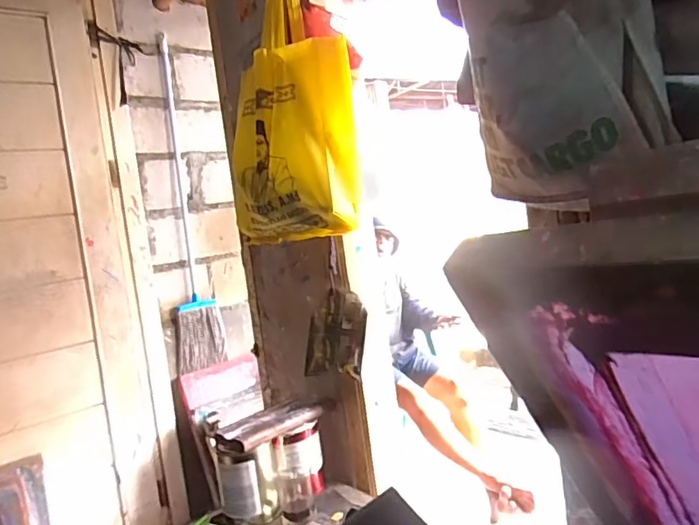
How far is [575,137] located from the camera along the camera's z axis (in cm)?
49.9

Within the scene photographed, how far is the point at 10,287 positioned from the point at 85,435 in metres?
0.52

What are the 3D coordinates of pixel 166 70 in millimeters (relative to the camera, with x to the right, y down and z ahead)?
(-727, -766, 2108)

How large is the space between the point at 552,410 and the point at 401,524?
50.5 centimetres

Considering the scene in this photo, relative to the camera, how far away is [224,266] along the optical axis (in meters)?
2.20

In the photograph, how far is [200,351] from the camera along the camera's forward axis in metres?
2.10

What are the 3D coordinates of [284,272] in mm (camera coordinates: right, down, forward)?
(-145, 21, 1202)

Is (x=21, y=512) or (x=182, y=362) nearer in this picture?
(x=21, y=512)

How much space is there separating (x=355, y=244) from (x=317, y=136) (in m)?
0.24

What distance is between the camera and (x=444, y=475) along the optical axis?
76.63 inches

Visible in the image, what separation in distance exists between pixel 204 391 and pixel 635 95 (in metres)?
1.89

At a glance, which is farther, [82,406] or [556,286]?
[82,406]

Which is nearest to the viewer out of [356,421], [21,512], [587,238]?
[587,238]

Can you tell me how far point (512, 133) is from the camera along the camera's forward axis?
0.52 meters

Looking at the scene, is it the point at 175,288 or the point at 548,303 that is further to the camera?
the point at 175,288

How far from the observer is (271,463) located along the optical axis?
1.01 metres

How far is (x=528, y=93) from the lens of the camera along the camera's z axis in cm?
50.6

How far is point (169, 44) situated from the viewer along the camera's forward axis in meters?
2.11

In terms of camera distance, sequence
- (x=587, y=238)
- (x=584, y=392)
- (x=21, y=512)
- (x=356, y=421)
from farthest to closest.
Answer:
(x=21, y=512)
(x=356, y=421)
(x=584, y=392)
(x=587, y=238)

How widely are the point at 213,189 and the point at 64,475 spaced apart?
1154 millimetres

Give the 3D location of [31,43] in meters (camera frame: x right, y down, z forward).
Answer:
(-1.049, -0.720, 1.734)

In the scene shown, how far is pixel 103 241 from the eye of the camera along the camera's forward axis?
5.936 feet

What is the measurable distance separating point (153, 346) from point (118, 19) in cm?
122.1
